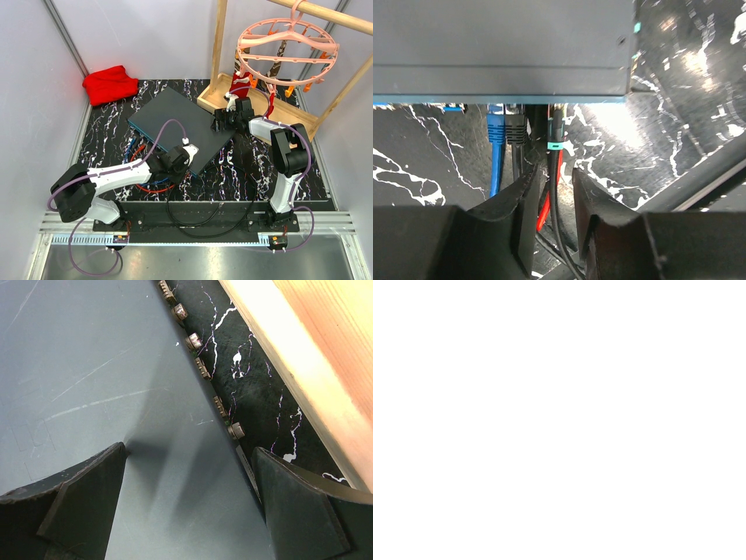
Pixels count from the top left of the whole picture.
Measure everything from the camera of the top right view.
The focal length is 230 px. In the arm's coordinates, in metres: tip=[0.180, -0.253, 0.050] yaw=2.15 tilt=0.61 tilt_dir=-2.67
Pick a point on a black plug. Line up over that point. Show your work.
Black plug: pixel (555, 119)
Going straight down, the gripper lands at: (556, 166)
Error right in the image ~ -0.001 m
Error up in the image ~ 0.034 m
Image right, in the arm's axes = (cos(yaw), sin(yaw)) = (cos(2.15), sin(2.15)) = (-0.547, 0.837)
Image up, in the arm's axes = (-sin(yaw), cos(yaw)) = (-0.837, -0.547)
Move = error right * image right + error up * image up = -0.001 * (-0.547, 0.837) + 0.034 * (-0.837, -0.547) = (-0.028, -0.019) m
Goal = tip + move = (0.180, -0.253) + (-0.028, -0.019) = (0.152, -0.272) m
Length of the move = sqrt((-0.028)**2 + (-0.019)**2) = 0.034 m
Lined up before the move (within 0.02 m)? 0.034 >= 0.02, so no
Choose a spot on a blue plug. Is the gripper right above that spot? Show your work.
Blue plug: pixel (495, 127)
Going straight down, the gripper lands at: (556, 166)
Error right in the image ~ -0.043 m
Error up in the image ~ 0.026 m
Image right, in the arm's axes = (cos(yaw), sin(yaw)) = (cos(2.15), sin(2.15)) = (-0.547, 0.837)
Image up, in the arm's axes = (-sin(yaw), cos(yaw)) = (-0.837, -0.547)
Move = error right * image right + error up * image up = -0.043 * (-0.547, 0.837) + 0.026 * (-0.837, -0.547) = (0.002, -0.050) m
Goal = tip + move = (0.180, -0.253) + (0.002, -0.050) = (0.182, -0.303) m
Length of the move = sqrt(0.002**2 + (-0.050)**2) = 0.050 m
Lined up (within 0.02 m)? 0.050 >= 0.02, so no
